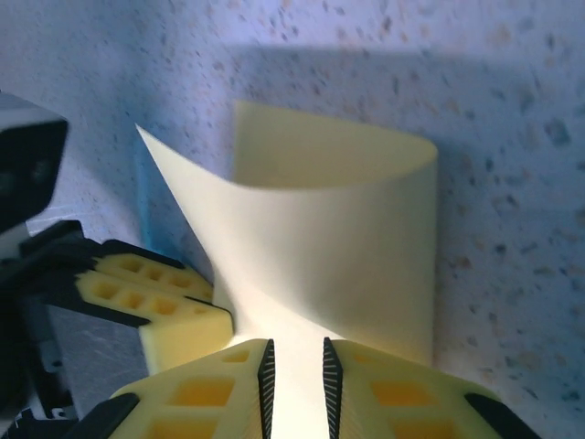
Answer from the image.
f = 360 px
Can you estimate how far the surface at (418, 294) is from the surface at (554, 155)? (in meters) ~0.042 meters
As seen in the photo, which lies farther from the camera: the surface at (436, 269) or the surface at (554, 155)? The surface at (436, 269).
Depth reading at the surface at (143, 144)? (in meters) 0.192 meters.
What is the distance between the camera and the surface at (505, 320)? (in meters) 0.079 meters.
